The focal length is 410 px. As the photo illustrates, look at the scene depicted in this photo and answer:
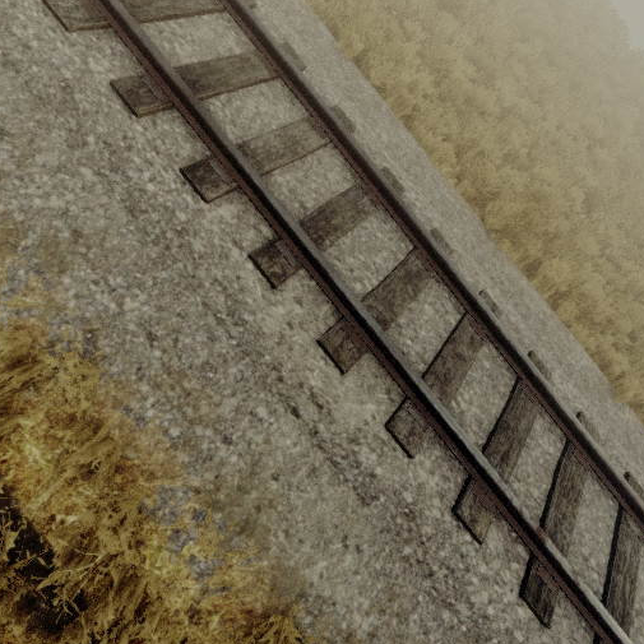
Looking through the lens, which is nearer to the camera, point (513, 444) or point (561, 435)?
point (513, 444)

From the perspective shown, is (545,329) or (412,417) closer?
(412,417)

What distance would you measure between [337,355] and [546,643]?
322 cm

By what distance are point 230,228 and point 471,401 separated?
122 inches

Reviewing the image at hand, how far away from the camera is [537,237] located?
25.1 ft

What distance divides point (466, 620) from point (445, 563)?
1.67 ft

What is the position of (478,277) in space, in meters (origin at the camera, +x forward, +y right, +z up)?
(5.44, 2.02, 0.59)

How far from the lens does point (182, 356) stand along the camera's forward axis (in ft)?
10.5

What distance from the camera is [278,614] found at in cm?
311

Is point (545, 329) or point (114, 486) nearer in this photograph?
point (114, 486)

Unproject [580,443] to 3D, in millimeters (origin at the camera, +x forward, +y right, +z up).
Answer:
(5158, 3047, -1419)

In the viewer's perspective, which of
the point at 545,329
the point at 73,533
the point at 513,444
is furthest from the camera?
the point at 545,329

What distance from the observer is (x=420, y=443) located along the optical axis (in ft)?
12.9

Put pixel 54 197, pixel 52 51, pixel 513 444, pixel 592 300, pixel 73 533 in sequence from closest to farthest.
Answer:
pixel 73 533 → pixel 54 197 → pixel 52 51 → pixel 513 444 → pixel 592 300

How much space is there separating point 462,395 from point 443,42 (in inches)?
298

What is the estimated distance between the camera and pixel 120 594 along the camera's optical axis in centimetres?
280

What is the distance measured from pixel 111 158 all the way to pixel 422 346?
3.50m

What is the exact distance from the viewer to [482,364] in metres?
4.87

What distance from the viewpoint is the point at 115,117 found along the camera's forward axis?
11.1ft

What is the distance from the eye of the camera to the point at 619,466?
18.4 feet

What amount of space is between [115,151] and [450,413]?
159 inches

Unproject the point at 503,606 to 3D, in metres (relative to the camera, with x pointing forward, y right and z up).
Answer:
(3.90, 1.60, -2.52)

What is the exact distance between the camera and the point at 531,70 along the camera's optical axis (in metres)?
10.5
